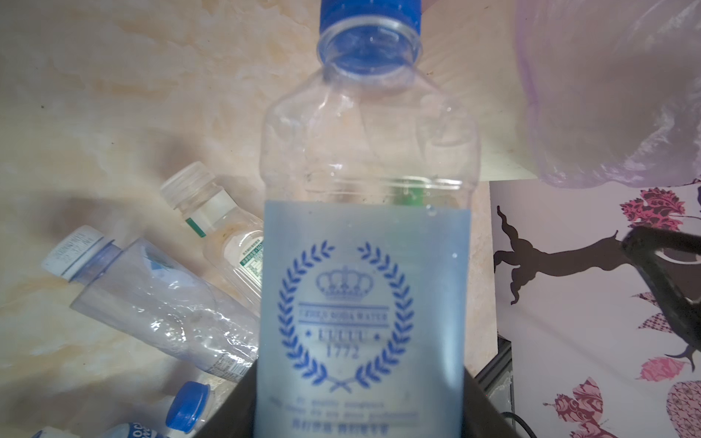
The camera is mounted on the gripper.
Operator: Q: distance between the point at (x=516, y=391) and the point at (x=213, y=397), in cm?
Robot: 80.4 cm.
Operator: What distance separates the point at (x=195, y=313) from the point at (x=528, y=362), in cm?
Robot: 81.1 cm.
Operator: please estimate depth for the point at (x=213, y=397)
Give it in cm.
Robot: 23.5 cm.
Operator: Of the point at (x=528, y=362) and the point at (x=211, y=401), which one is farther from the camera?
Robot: The point at (x=528, y=362).
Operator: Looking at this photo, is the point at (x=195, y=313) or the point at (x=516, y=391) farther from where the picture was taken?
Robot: The point at (x=516, y=391).
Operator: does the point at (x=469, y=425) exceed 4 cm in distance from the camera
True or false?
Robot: True.
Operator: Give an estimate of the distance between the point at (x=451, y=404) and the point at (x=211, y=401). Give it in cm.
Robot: 24.9 cm.
